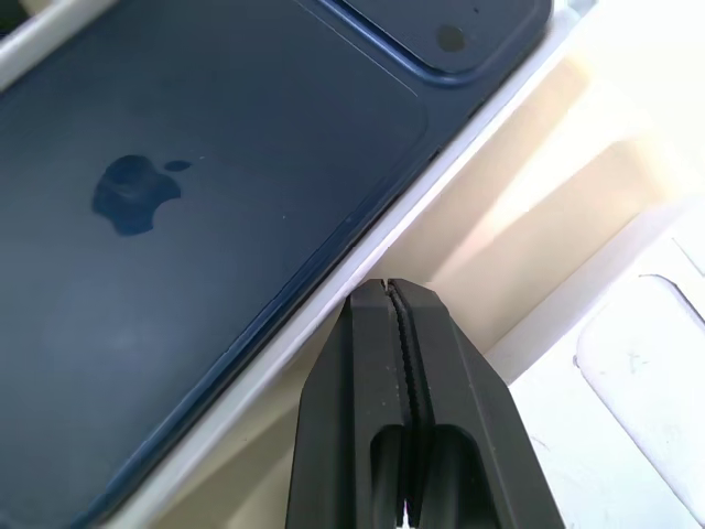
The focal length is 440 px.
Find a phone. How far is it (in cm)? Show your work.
Location: (202, 151)
Edges: (50, 56), (309, 291)
Apparent size = √((309 - 50)² + (291 - 56)²) = 350 px
Physical size ≈ 7.0 cm
Distance = focal length × physical size / apparent size = 440 × 7.0 / 350 = 8.8 cm
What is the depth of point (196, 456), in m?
0.074
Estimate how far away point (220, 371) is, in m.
0.076
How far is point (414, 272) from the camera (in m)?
0.109
